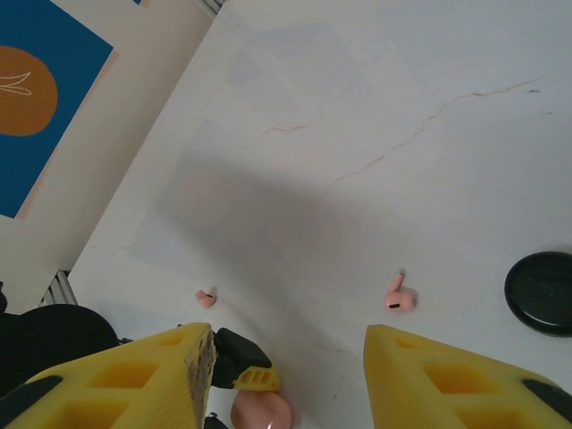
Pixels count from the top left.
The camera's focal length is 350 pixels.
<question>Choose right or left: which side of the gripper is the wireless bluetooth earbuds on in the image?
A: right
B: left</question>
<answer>B</answer>
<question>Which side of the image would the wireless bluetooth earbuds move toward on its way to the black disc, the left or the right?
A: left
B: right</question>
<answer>B</answer>
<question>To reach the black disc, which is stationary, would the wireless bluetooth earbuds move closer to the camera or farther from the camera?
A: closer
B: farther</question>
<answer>A</answer>
